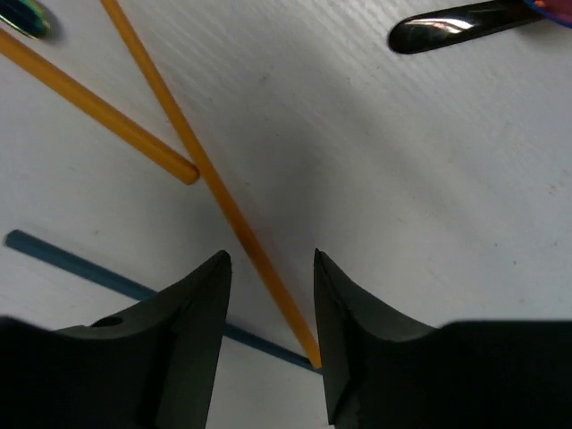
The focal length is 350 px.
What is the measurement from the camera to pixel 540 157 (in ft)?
0.436

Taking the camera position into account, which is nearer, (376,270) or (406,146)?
(406,146)

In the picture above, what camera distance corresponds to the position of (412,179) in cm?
13.8

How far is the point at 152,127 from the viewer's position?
0.132m

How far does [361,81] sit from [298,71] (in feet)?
0.074

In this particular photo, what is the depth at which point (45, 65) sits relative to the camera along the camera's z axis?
0.400 feet

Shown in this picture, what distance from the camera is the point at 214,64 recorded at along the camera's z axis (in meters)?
0.121

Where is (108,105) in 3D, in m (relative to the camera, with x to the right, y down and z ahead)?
(-0.066, -0.042, 0.128)

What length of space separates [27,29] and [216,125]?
0.223 feet

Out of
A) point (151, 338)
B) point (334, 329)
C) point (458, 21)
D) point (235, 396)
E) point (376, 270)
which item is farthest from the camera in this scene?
point (235, 396)

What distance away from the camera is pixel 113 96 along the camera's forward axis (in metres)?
0.127

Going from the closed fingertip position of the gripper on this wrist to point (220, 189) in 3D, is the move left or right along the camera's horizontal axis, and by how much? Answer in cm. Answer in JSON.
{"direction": "left", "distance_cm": 2.1}

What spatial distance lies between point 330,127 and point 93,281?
13.2cm

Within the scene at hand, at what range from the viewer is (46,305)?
17.5 cm

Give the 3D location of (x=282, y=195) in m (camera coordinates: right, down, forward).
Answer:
(-0.001, -0.010, 0.143)

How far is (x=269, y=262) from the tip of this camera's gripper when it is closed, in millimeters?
10

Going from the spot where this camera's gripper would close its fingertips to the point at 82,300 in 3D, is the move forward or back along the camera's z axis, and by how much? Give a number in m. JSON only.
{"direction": "forward", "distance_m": 0.024}

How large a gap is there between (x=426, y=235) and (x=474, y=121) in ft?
0.161

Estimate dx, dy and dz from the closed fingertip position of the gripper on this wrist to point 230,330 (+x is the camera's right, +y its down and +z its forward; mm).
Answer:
(-22, 40, 29)

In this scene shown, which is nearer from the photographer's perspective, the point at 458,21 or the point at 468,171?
the point at 458,21

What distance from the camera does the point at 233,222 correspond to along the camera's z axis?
0.150 metres

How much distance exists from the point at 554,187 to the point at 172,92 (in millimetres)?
152

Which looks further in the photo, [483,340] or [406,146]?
[406,146]

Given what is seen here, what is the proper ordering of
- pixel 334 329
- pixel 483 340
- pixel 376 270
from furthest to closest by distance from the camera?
pixel 376 270 > pixel 334 329 > pixel 483 340

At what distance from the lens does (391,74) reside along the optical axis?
0.121m

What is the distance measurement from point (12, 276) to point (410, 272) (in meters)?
0.189

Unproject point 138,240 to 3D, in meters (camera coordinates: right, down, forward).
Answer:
(-0.066, 0.009, 0.155)
